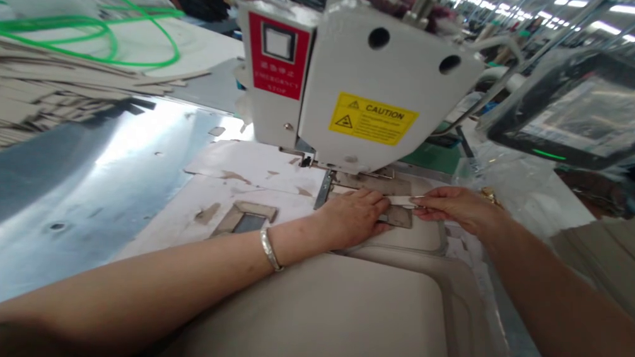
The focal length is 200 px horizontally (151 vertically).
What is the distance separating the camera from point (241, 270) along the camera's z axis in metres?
0.173

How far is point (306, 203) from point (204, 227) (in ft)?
0.429

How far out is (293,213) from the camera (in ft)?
0.930

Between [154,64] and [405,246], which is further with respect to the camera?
[154,64]

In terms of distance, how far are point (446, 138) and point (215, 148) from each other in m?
0.498

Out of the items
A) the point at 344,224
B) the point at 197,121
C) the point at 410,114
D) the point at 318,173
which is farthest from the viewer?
the point at 197,121

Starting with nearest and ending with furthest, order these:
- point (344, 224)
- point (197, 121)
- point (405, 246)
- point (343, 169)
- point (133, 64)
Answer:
point (344, 224) → point (343, 169) → point (405, 246) → point (197, 121) → point (133, 64)

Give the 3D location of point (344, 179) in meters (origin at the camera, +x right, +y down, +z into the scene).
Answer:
(0.050, 0.003, 0.346)

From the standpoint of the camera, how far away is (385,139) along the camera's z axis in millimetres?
173

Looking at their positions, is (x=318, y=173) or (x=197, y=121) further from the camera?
(x=197, y=121)

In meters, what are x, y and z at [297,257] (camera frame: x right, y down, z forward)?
(-0.019, 0.102, 0.191)

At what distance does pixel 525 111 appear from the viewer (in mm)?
226

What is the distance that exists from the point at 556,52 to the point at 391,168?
0.863 feet

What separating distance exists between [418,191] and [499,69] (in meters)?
0.446

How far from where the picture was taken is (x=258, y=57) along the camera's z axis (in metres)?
0.147

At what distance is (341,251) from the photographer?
0.844 feet

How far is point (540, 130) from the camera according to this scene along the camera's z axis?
0.243 meters

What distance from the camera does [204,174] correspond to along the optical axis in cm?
31.3

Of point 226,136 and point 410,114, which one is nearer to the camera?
point 410,114

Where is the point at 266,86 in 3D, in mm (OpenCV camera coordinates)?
(-36, -92, 165)

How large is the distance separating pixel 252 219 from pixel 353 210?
133mm

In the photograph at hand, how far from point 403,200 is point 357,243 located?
0.461 feet

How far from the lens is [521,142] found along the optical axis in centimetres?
25.9
